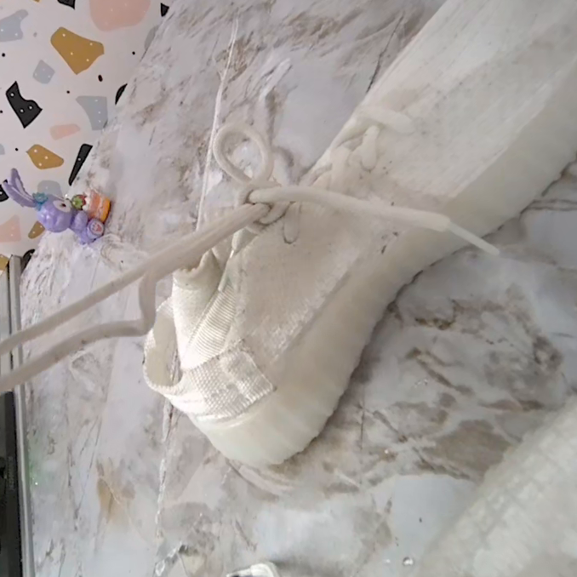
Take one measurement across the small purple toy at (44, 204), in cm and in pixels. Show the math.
True size ≈ 8.5 cm
Opposite edges: (6, 193), (104, 222)
Size in pixels = √((104 - 6)² + (222 - 193)²) = 102 px
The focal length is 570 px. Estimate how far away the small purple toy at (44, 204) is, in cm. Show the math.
Distance from the camera = focal length · true size / size in pixels = 570 · 8.5 / 102 = 47.5 cm
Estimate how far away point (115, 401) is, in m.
0.402
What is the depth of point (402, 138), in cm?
20.6
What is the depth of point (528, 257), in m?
0.200
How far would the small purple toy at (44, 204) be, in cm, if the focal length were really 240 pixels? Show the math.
Distance from the camera = focal length · true size / size in pixels = 240 · 8.5 / 102 = 20.0 cm
